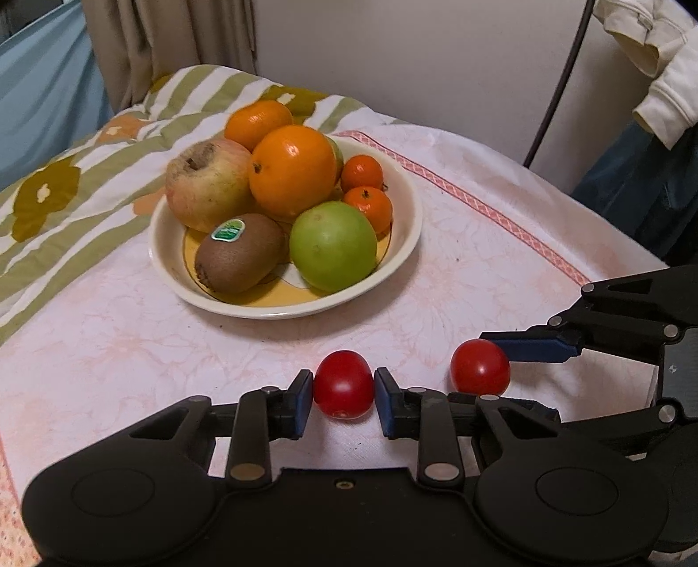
Q1. Give me the range from the camera to the bowl at (x=407, y=242). Answer in centimeters.
A1. About 19.8 centimetres.

Q2. How far back from the lens is the spot at (x=101, y=242) (centimeters)?
A2. About 47.0 centimetres.

Q3. What's the z-distance of the spot at (x=417, y=298) from the camera (centimeters)?
A3. About 21.7 centimetres.

Q4. Give me the depth of the spot at (x=257, y=423). Answer in centimeters.
A4. About 8.3 centimetres.

Q5. The spot at (x=437, y=290) — depth (centimeters)?
A5. About 22.1 centimetres.

Q6. Give the depth of the spot at (x=484, y=351) relative to the camera. Answer in centimeters.
A6. About 14.9 centimetres.

Q7. how far away is the spot at (x=417, y=298) from the spot at (x=484, y=351)
Answer in centimeters.
A7. About 7.4 centimetres.

